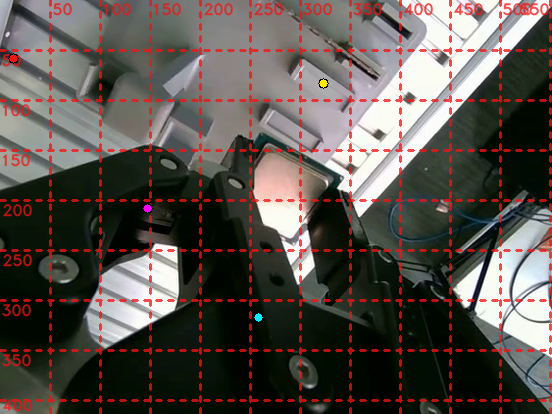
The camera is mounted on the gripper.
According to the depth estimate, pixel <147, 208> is 0.102 metres from the camera.
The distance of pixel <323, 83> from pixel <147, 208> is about 0.245 metres.
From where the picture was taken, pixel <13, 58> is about 0.315 metres away.
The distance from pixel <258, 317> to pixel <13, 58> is 0.361 metres.
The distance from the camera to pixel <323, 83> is 0.314 metres.
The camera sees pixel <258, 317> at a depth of 0.070 metres.
